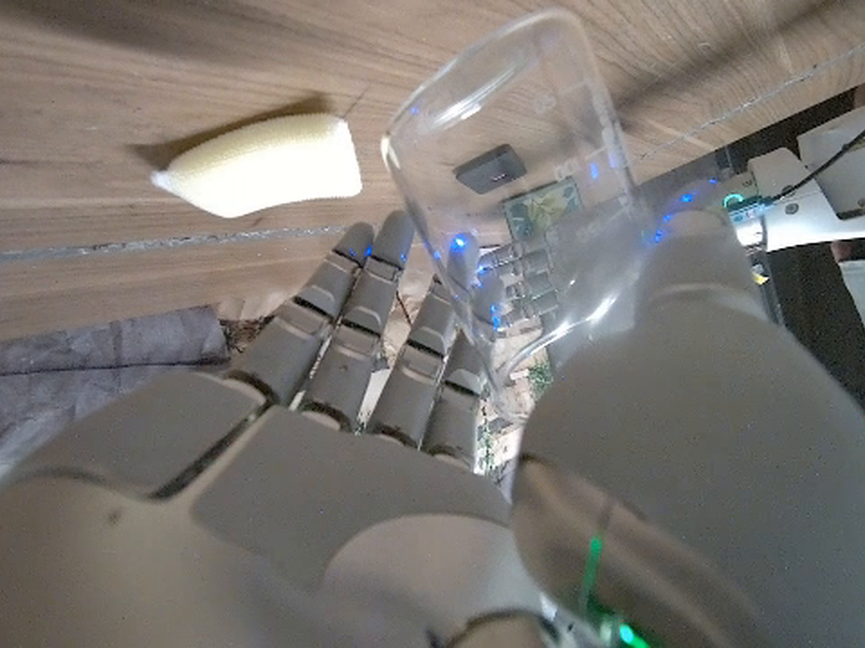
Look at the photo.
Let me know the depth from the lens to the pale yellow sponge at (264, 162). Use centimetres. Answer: 21.7 centimetres.
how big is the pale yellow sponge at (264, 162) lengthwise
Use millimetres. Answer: 104 millimetres.
